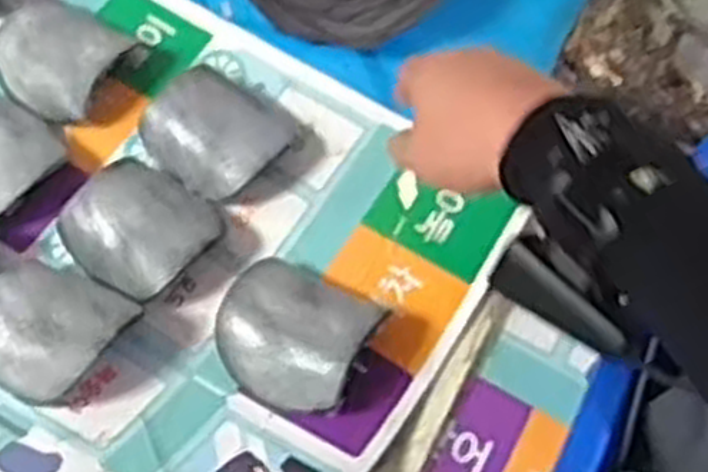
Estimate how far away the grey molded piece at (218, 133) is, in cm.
76.0
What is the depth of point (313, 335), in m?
0.65
